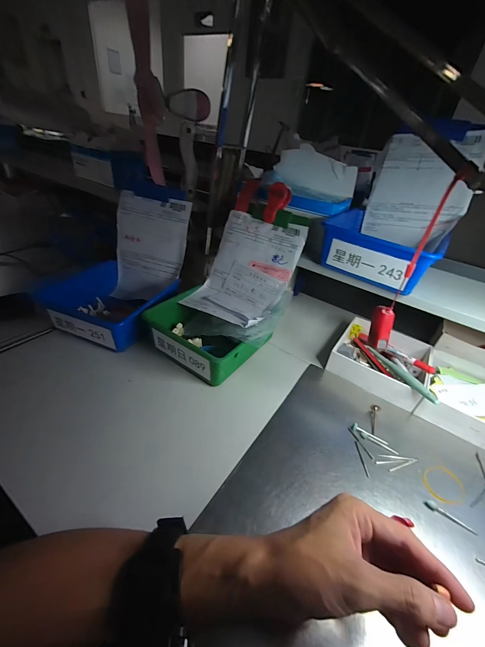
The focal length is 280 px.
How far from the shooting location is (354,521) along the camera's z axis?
19.4 centimetres

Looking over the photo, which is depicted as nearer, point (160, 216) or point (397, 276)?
point (397, 276)

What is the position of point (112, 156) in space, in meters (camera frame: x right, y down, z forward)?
(-0.324, -0.415, 0.691)

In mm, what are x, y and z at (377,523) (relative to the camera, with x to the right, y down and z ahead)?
(95, 140, 195)

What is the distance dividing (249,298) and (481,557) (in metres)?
0.385

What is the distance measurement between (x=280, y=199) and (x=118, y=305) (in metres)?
0.369

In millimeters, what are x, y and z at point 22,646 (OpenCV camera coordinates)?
(-136, 200, 172)

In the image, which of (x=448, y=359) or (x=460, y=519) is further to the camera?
(x=448, y=359)

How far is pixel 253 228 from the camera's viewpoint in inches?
18.34

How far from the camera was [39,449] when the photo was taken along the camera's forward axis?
1.034 feet

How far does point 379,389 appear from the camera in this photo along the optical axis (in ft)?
1.335

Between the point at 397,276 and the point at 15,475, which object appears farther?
the point at 397,276

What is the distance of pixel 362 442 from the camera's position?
341 millimetres

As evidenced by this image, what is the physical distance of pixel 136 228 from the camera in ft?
1.682

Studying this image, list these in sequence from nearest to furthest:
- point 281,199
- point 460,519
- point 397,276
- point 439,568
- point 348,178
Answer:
point 439,568
point 460,519
point 397,276
point 281,199
point 348,178

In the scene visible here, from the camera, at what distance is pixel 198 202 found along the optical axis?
2.071 feet

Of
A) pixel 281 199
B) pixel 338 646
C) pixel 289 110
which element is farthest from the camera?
pixel 289 110

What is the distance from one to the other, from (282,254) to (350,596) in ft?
1.273

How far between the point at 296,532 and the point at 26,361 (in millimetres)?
409

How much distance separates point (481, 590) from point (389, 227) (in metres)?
0.476

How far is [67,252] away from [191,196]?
0.340 m

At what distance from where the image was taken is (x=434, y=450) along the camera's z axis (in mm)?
360

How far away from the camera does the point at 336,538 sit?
18.2 centimetres
